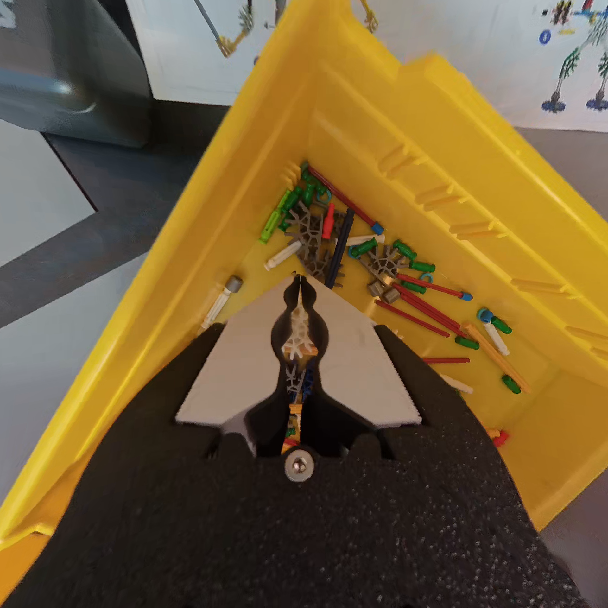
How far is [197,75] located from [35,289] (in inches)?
6.63

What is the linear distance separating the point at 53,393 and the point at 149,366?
132mm

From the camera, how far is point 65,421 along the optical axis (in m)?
0.081

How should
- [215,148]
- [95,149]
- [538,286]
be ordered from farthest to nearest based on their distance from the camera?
1. [95,149]
2. [538,286]
3. [215,148]

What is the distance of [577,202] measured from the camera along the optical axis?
0.078 meters

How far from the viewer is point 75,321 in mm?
175

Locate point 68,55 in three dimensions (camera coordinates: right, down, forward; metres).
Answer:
(-0.089, -0.093, 0.096)

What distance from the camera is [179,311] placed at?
113 mm

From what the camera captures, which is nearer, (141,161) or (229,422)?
(229,422)

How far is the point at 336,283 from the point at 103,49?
15.8 cm

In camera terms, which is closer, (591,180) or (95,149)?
(95,149)

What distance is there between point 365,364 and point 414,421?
0.069 ft

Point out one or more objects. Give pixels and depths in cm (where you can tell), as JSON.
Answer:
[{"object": "yellow bin", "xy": [362, 108], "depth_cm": 9.2}, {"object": "white snowflake-shaped connector", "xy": [297, 332]}, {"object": "grey box", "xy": [66, 72], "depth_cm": 9.7}]

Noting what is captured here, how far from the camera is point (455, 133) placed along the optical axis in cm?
7.8

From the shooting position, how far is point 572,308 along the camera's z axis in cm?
12.5

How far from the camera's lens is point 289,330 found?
106 mm

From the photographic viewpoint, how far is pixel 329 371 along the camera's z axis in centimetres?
7.8

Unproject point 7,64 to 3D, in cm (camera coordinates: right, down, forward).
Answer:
(-10.8, -8.8, 9.3)
